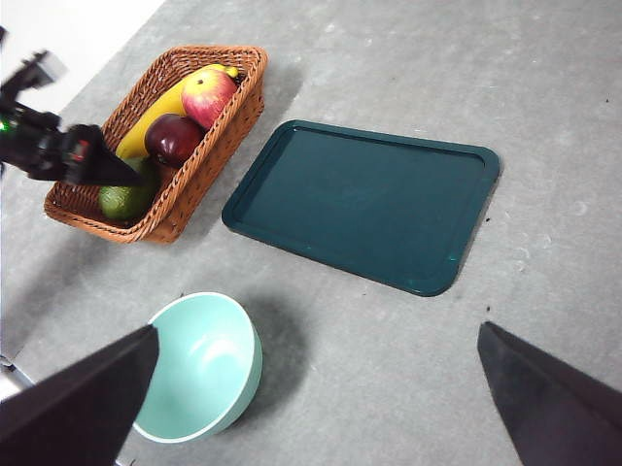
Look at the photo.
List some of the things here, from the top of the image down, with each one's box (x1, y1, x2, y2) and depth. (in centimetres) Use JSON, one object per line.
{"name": "brown wicker basket", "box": [45, 46, 267, 243], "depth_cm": 47.0}
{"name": "yellow banana", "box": [116, 64, 238, 158], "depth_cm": 54.7}
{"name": "red apple", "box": [182, 69, 237, 130], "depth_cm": 51.8}
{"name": "red apple", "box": [145, 114, 204, 168], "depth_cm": 50.9}
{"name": "dark green tray", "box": [223, 120, 500, 296], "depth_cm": 42.4}
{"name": "green avocado", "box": [98, 157, 160, 220], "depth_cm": 49.0}
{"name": "mint green bowl", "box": [134, 292, 262, 443], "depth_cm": 40.0}

